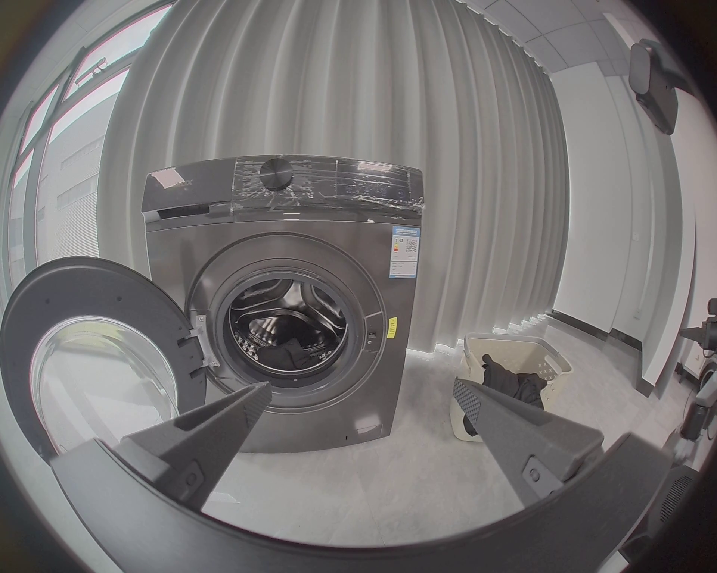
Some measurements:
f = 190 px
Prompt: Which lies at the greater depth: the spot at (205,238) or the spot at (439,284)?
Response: spot at (439,284)

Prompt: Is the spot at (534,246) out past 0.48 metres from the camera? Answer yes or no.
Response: Yes.

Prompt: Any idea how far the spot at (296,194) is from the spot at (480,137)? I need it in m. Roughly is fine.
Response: 1.14

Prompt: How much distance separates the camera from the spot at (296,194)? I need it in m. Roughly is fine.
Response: 0.31

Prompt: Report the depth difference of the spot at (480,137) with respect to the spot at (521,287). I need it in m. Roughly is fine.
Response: -0.50

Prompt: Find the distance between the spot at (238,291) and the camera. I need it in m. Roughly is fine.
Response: 0.35

